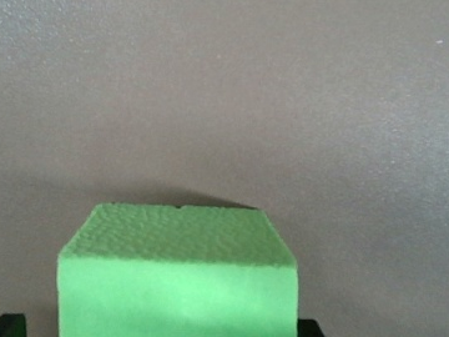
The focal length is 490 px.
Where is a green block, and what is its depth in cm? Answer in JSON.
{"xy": [178, 295], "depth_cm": 11.9}
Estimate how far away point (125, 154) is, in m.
0.173
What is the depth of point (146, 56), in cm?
16.7
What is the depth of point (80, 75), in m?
0.168
